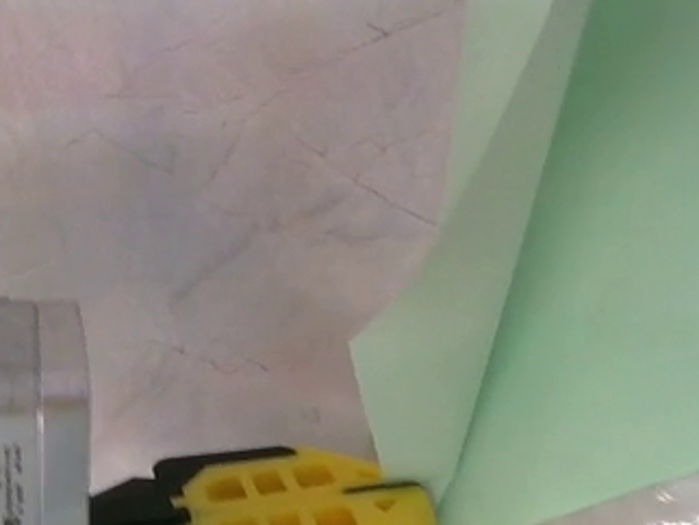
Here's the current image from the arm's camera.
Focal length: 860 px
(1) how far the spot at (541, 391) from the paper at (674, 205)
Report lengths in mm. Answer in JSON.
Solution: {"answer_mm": 54}
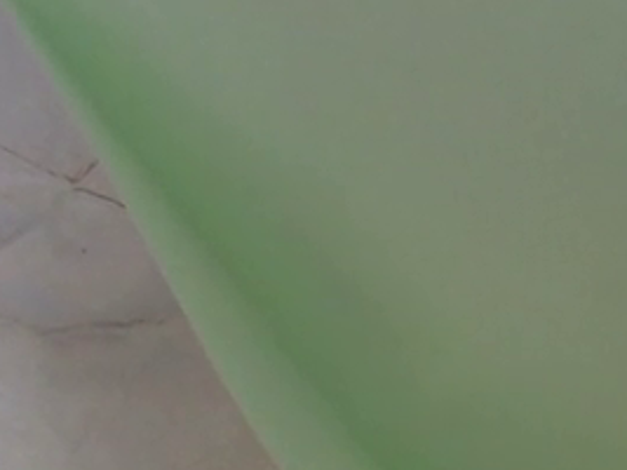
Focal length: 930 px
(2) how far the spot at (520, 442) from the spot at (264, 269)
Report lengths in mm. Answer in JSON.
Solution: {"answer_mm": 40}
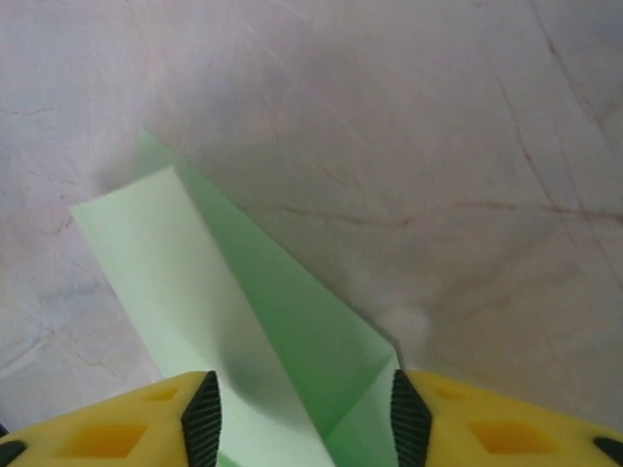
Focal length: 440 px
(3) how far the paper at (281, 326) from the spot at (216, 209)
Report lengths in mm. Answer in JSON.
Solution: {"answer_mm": 35}
